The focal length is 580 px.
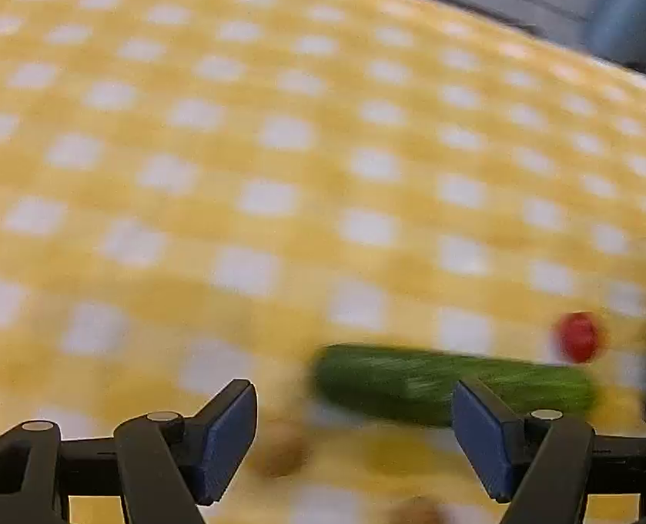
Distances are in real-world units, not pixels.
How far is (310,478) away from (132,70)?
300 mm

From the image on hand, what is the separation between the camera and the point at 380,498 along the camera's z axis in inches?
9.89

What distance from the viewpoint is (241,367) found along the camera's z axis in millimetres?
275

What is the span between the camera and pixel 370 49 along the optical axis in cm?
45.9

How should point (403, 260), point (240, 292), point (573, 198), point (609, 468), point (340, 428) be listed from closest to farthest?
point (609, 468)
point (340, 428)
point (240, 292)
point (403, 260)
point (573, 198)

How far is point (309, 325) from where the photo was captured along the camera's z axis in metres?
0.296

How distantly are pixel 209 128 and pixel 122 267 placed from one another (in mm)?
119

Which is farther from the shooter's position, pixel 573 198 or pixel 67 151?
pixel 573 198

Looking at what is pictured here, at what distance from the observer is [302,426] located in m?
0.264

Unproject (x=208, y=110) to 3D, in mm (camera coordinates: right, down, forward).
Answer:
(-78, -102, 375)

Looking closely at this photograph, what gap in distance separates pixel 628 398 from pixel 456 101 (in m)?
0.266

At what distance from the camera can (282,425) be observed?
9.61 inches

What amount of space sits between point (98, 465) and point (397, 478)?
0.642ft

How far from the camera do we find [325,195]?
1.154 feet

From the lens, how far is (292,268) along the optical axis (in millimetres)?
314

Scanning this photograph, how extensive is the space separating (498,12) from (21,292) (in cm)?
157.2

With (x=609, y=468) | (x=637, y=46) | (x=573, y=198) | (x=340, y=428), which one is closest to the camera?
(x=609, y=468)

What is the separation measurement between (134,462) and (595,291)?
0.347 metres

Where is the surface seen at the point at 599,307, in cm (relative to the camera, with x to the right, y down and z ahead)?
(18.2, 3.0, 35.0)

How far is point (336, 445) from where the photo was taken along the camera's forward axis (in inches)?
10.34

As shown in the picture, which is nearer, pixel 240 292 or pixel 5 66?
pixel 240 292

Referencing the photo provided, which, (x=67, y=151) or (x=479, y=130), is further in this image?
(x=479, y=130)

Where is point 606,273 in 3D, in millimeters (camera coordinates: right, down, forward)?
(198, 8, 370)
